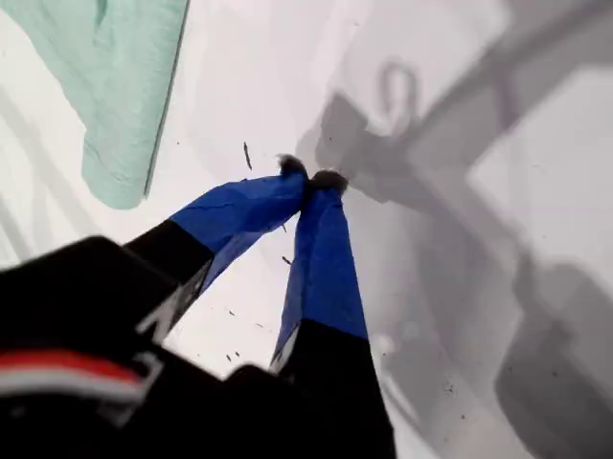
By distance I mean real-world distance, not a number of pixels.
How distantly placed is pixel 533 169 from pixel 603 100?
2.4cm

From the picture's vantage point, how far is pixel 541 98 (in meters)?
0.13

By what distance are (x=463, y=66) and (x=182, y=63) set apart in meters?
0.14

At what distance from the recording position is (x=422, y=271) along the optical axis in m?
0.17

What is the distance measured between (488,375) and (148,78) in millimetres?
204

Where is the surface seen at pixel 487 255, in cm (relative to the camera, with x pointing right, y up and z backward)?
(5.9, -0.8, -15.2)

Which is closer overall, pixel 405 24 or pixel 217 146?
pixel 405 24

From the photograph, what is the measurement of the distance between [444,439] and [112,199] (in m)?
0.23

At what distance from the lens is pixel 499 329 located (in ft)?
0.52

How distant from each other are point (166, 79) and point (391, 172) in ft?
0.44

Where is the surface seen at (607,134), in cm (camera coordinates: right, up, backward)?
(7.8, 2.4, -12.1)

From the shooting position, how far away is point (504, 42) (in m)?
0.13

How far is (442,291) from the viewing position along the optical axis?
167 millimetres

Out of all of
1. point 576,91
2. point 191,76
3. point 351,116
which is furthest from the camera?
point 191,76

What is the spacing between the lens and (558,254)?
0.452 feet

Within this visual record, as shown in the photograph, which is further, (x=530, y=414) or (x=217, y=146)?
(x=217, y=146)

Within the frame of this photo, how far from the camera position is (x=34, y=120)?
0.38 metres

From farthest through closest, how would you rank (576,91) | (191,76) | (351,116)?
(191,76) → (351,116) → (576,91)

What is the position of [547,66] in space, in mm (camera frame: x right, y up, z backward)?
(65, 43, -126)

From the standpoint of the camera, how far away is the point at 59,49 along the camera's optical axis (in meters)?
0.31

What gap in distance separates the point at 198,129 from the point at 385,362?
0.14m

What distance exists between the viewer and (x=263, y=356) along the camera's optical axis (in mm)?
256

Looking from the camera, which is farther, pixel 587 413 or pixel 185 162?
pixel 185 162
